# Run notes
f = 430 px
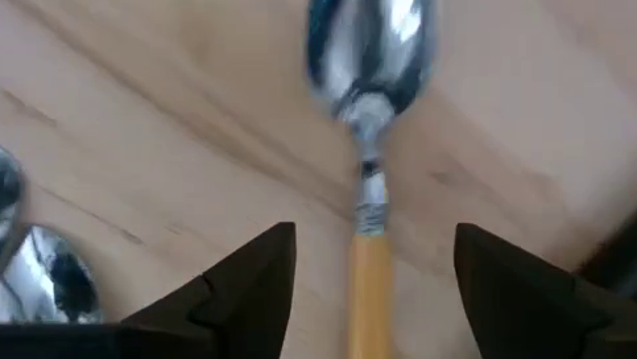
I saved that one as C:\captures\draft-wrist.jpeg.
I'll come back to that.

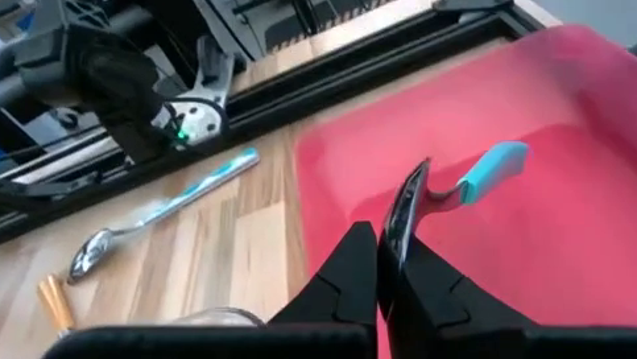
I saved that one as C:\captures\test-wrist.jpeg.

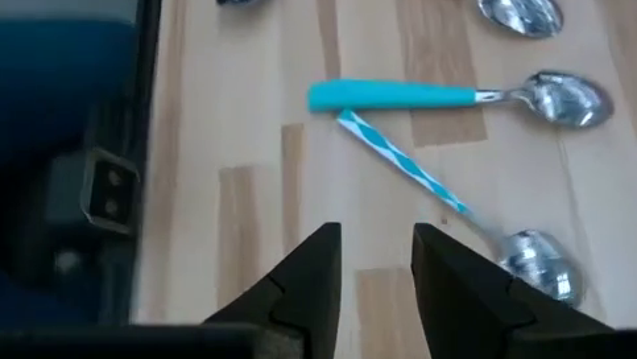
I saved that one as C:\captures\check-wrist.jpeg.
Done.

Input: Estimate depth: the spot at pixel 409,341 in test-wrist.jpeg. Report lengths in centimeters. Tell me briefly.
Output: About 7.4 cm.
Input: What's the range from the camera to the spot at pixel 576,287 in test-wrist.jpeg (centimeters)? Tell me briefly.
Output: Approximately 20.7 cm.
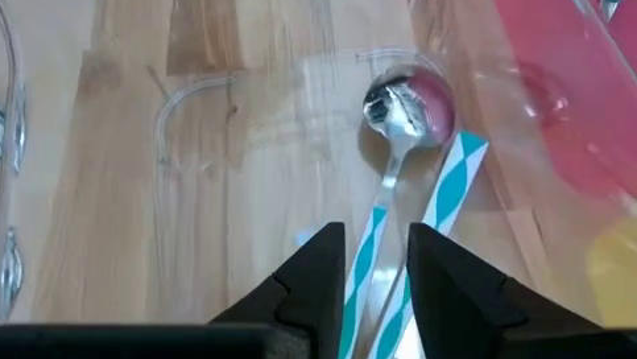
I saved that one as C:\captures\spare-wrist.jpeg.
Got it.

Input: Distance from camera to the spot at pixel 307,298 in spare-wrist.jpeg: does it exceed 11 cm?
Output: no
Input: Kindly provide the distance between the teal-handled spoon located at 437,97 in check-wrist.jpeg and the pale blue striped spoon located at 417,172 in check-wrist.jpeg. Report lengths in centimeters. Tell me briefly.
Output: Looks like 5.1 cm.
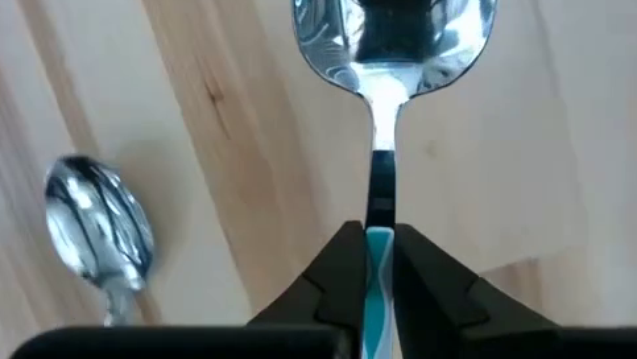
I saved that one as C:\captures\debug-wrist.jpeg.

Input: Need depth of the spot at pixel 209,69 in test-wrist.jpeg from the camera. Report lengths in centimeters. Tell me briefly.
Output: It's about 51.6 cm away.
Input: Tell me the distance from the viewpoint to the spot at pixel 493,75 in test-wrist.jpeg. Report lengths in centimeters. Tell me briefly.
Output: That's 27.5 cm.
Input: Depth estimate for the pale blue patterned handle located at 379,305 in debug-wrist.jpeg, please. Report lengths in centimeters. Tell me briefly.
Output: I'd estimate 9.4 cm.
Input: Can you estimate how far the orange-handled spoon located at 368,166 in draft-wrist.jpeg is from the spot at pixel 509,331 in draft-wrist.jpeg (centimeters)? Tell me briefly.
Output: My estimate is 8.3 cm.
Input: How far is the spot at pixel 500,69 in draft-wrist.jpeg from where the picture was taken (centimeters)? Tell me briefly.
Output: It's 15.0 cm away.
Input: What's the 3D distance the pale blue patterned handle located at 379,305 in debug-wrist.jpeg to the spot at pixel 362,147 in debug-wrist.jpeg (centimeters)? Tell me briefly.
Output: Close to 7.4 cm.
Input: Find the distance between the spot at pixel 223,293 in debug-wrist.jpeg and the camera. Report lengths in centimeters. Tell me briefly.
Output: About 17.1 cm from the camera.
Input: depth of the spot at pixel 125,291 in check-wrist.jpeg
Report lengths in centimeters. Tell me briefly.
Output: I'd estimate 28.0 cm.
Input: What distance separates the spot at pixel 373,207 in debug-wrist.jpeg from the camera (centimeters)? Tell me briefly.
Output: It's 9.6 cm away.
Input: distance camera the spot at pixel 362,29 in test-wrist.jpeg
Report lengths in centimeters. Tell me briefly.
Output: Looks like 51.0 cm.
